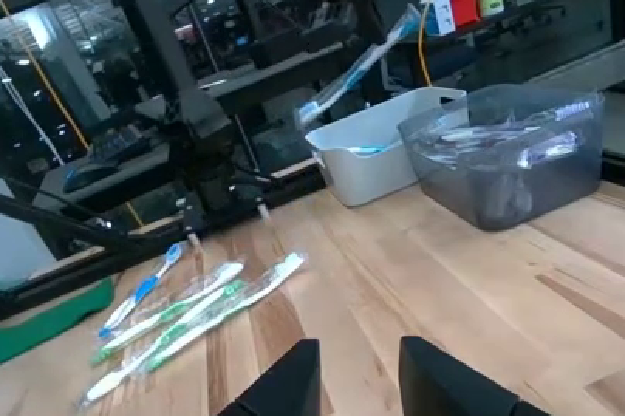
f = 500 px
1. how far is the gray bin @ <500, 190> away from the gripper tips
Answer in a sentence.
The gray bin @ <500, 190> lies roughly 38.0 cm from the fingertips.
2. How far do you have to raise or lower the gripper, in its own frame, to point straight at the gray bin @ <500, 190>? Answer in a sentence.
The up/down offset of the gray bin @ <500, 190> from the tool axis, in the gripper frame, is 3.6 cm down.
